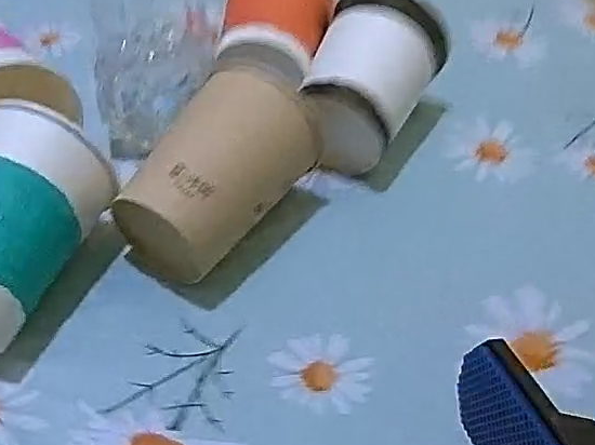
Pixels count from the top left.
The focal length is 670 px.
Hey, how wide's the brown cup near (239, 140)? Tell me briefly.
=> I'd estimate 2.2 in.
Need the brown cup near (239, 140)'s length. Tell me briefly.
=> I'd say 4.0 in.
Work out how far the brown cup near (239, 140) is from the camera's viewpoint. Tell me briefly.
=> The depth is 11.3 in.
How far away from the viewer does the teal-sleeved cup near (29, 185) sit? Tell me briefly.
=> Maybe 10.5 in.
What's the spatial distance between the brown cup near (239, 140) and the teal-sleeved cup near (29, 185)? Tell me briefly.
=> Estimated: 3.6 in.
